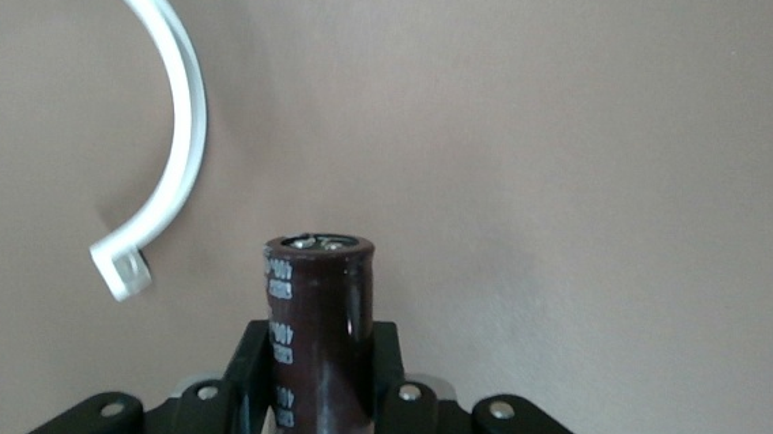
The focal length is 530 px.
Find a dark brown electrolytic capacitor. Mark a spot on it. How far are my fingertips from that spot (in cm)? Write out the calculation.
Where the fingertips would meet: pixel (321, 369), depth: about 16.4 cm
Dark brown electrolytic capacitor: pixel (317, 274), depth: about 13.0 cm
Ahead = object depth - fingertip depth = 13.0 - 16.4 = -3.4 cm
Right of the fingertips: about 0.1 cm
Down from the fingertips: about -3.7 cm
Straight-line distance = sqrt(ahead^2 + right^2 + down^2) = sqrt((-3.4)^2 + 0.1^2 + (-3.7)^2) = 5.0 cm
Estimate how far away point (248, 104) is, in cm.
25.6
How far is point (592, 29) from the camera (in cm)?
24.4
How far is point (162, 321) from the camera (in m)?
0.281
